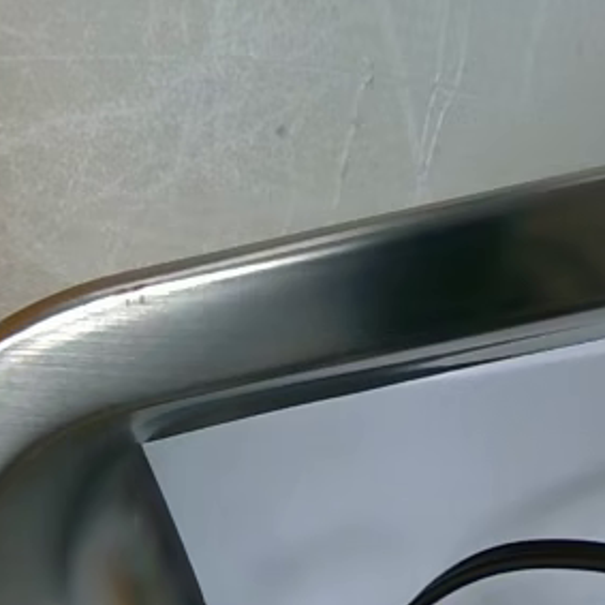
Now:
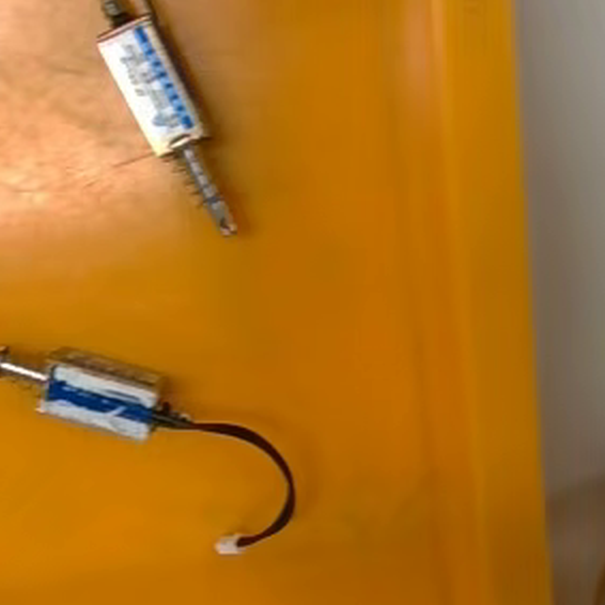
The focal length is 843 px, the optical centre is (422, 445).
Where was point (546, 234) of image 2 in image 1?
out of view
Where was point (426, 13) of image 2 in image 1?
out of view
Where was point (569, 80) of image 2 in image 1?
out of view
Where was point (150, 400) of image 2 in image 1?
out of view
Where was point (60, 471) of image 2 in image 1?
out of view
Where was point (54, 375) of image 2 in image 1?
out of view
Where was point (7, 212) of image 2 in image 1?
out of view
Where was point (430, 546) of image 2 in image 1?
out of view
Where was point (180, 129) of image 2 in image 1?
out of view
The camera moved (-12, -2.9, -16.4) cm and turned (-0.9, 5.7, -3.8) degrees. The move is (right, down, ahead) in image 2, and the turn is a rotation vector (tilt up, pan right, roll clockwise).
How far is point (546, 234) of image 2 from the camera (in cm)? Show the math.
In image 1: out of view, so can't triangulate
Depth by eye: about 23.9 cm
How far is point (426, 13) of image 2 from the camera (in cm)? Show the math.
In image 1: out of view, so can't triangulate
Depth by eye: about 15.8 cm
